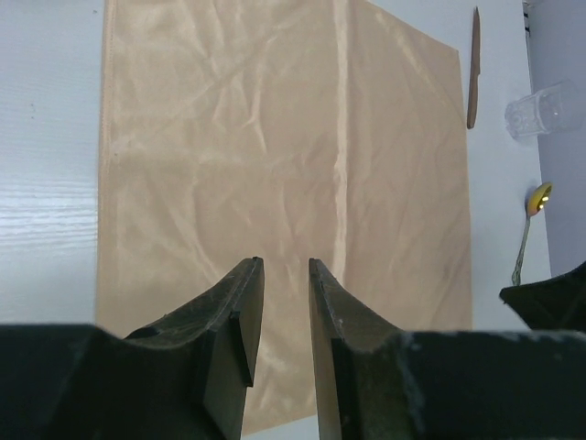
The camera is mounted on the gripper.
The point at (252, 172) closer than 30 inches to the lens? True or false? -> True.
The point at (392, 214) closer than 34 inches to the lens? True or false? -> True.
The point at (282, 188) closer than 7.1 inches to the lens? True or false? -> False.
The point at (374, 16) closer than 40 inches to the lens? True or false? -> True.
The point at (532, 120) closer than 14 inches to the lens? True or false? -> False.
